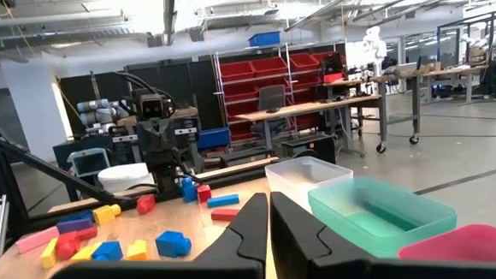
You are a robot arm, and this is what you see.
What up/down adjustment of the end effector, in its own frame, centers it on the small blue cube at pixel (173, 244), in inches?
9.6in down
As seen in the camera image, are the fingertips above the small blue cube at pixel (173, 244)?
Yes
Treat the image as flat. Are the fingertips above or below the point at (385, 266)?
Above
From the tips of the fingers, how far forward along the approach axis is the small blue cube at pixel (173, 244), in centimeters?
Around 28.5cm
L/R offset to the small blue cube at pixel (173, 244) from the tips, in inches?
4.9in to the left
